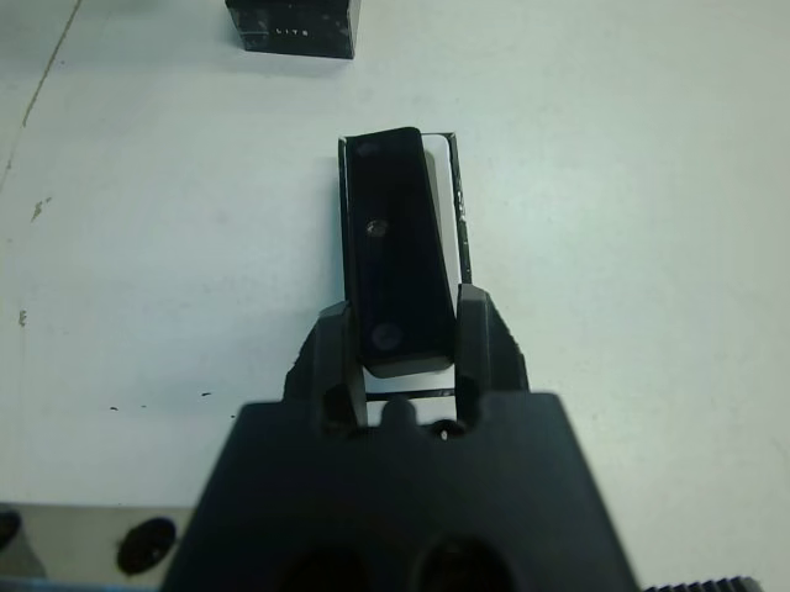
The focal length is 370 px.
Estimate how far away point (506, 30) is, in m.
0.192
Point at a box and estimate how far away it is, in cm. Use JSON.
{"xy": [298, 27], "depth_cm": 16.7}
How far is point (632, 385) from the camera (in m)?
0.162
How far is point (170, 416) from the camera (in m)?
0.149
